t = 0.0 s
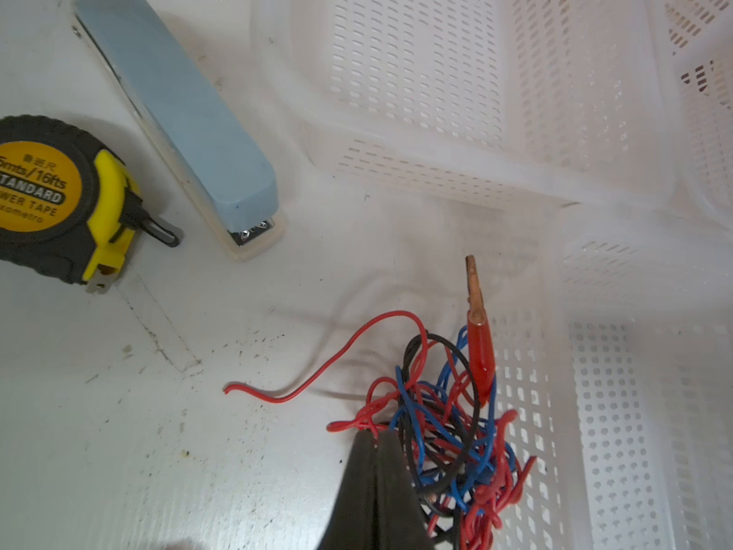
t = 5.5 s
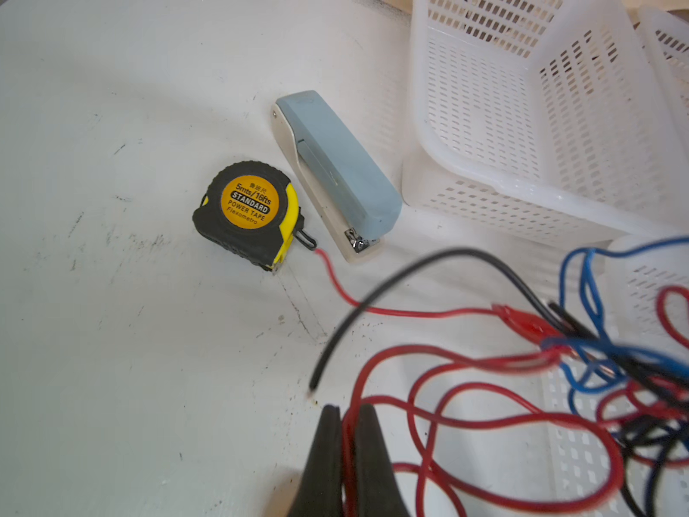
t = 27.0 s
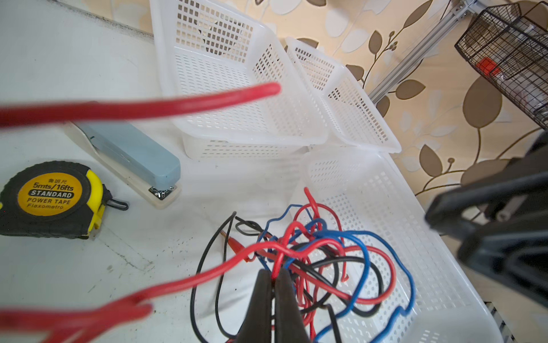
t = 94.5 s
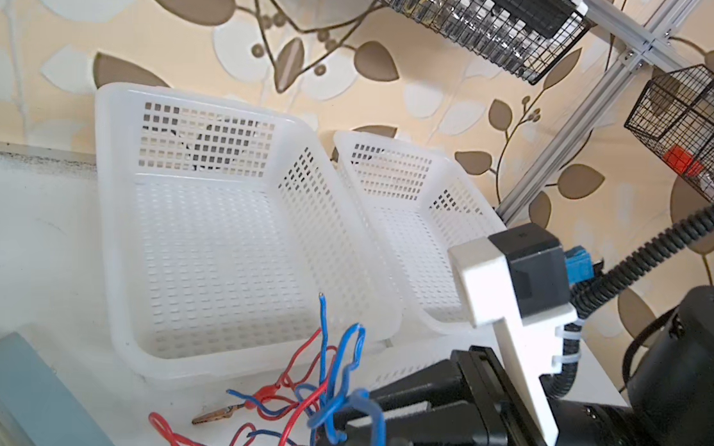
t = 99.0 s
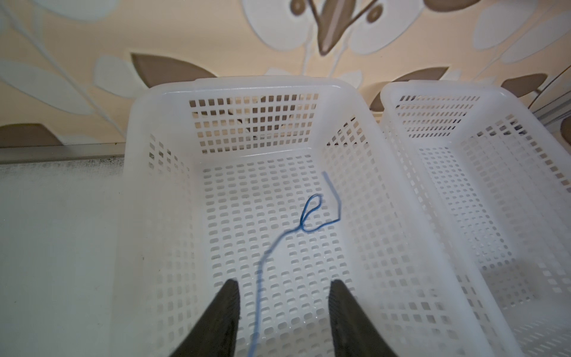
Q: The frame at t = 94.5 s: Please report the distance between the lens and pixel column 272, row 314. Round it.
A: I'd say 50 cm.
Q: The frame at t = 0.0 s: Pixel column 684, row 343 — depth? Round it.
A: It's about 28 cm away.
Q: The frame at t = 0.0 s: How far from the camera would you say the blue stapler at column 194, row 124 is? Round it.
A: It's 15 cm away.
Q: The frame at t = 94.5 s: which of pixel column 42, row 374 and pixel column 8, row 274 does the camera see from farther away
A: Pixel column 8, row 274 is farther.
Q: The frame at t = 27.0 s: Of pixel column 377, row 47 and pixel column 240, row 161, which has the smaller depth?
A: Pixel column 240, row 161 is the nearer one.
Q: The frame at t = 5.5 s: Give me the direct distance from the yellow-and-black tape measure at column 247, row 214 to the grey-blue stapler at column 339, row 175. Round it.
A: About 7 cm, straight-line.
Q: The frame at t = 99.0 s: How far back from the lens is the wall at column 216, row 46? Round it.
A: The depth is 21 cm.
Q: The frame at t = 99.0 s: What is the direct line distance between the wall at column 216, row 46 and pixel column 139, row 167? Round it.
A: Just about 14 cm.
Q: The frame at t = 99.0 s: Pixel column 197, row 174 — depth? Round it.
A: I'd say 28 cm.
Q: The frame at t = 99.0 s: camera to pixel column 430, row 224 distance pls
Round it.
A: The camera is 20 cm from pixel column 430, row 224.
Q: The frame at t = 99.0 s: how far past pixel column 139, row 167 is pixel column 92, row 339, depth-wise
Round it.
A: Around 3 cm, I think.
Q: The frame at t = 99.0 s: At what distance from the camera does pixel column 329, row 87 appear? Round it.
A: Roughly 26 cm.
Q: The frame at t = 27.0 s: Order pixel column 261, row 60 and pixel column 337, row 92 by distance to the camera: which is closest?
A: It's pixel column 261, row 60.
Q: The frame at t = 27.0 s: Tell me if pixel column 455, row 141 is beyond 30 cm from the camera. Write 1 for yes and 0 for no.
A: 1
